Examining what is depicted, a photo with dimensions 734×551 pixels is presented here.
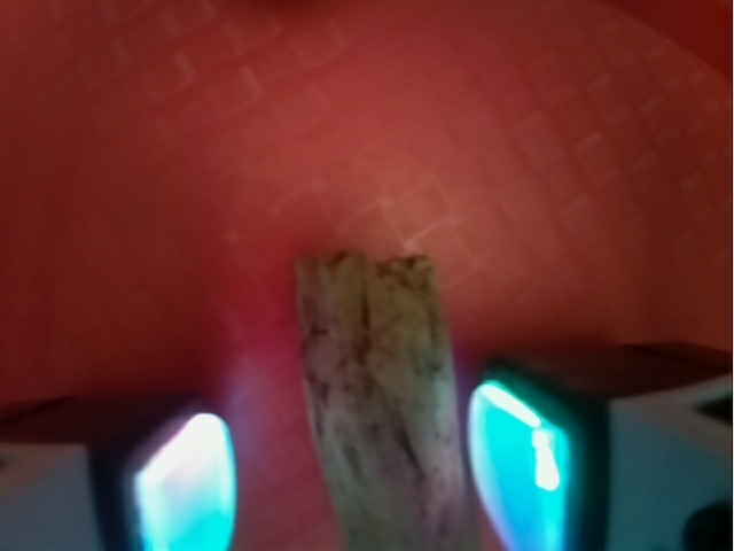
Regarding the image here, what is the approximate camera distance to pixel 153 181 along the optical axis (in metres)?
0.070

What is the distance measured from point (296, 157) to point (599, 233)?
0.207ft

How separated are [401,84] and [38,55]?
72 mm

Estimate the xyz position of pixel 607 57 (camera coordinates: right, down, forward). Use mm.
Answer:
(54, -47, 74)

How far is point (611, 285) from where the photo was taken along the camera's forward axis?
0.076 meters

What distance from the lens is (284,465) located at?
7.4 centimetres

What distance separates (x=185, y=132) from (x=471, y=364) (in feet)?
0.233

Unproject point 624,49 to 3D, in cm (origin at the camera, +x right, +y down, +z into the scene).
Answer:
(5.9, -4.9, 7.4)

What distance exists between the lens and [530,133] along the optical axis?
0.074m

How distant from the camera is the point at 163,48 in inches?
2.68

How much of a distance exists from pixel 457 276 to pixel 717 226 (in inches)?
2.51

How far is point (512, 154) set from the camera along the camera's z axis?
0.074m

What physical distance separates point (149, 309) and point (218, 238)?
0.062 ft

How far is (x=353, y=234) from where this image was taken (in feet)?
0.238

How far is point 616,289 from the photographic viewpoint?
0.251 feet

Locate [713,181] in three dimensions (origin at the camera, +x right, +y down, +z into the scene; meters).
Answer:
(0.083, -0.022, 0.077)

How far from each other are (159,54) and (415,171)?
0.053 meters

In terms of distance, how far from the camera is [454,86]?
7.2 cm
